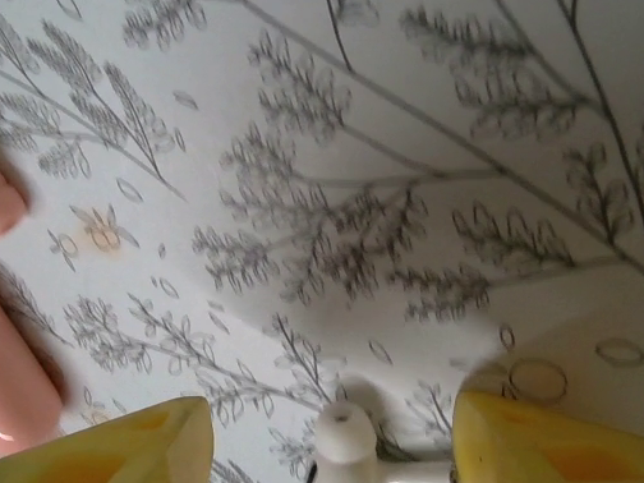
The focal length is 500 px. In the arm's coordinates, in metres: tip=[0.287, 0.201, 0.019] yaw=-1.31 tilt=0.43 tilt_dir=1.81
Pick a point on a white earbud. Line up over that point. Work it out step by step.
White earbud: at (346, 473)
Going straight down, the gripper lands at: (342, 400)
Offset right in the image ≈ 0.003 m
Offset up in the image ≈ -0.012 m
Image right, in the arm's axes = (cos(yaw), sin(yaw)) = (cos(-1.31), sin(-1.31)) = (0.258, -0.966)
Image up, in the arm's axes = (-sin(yaw), cos(yaw)) = (0.966, 0.258)
Move = offset right * image right + offset up * image up = 0.003 * (0.258, -0.966) + (-0.012) * (0.966, 0.258) = (-0.011, -0.006) m
Goal = tip + move = (0.287, 0.201) + (-0.011, -0.006) = (0.276, 0.195) m
Length of the move = sqrt((-0.011)^2 + (-0.006)^2) = 0.013 m
Lined up before the move (within 0.02 m)? 0.013 < 0.02, so yes
